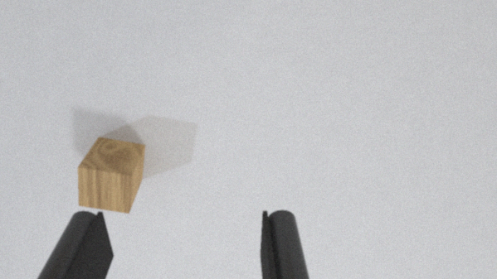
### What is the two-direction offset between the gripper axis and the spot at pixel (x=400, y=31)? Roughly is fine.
right 12 centimetres, up 4 centimetres

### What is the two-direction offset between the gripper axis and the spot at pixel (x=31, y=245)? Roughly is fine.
left 17 centimetres, down 16 centimetres

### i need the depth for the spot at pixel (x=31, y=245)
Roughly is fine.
29 centimetres

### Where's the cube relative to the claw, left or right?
left

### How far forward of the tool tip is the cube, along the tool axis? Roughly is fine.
8 centimetres

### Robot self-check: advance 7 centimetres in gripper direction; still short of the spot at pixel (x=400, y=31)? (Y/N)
Y

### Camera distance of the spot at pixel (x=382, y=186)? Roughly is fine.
25 centimetres

